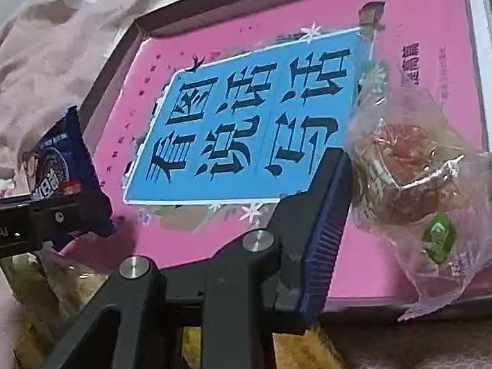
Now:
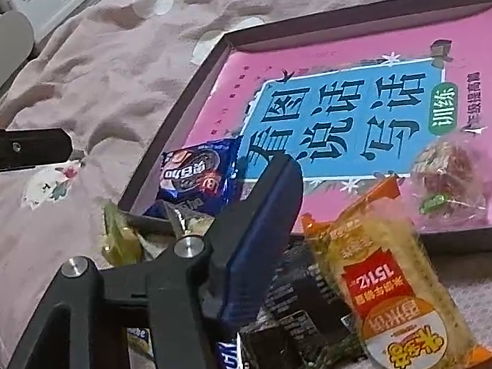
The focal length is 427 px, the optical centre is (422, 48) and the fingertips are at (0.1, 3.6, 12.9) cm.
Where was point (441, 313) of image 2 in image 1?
out of view
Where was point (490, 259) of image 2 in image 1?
[432, 332]
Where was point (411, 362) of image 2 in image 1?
out of view
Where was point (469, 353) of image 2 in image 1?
out of view
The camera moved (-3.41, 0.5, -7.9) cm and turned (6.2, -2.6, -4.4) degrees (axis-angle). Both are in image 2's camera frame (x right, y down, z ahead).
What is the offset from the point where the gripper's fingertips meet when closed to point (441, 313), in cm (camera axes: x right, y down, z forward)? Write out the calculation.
In image 1: out of view, so can't triangulate
Depth: about 15.0 cm
Right of the camera: about 0.8 cm
Down from the camera: about 10.8 cm
Offset = (right, down, depth) - fingertips = (0.8, 10.8, 15.0) - (0.1, 3.6, 12.9) = (0.7, 7.2, 2.1) cm
Would closing now pinch that exact spot? no
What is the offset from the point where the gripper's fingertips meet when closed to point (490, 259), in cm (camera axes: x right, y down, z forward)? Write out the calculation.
In image 1: (432, 332)
Lens distortion: too large to triangulate
Depth: about 19.0 cm
Right of the camera: about 3.3 cm
Down from the camera: about 10.4 cm
Offset = (right, down, depth) - fingertips = (3.3, 10.4, 19.0) - (0.1, 3.6, 12.9) = (3.2, 6.8, 6.1) cm
Would closing now pinch that exact spot? no
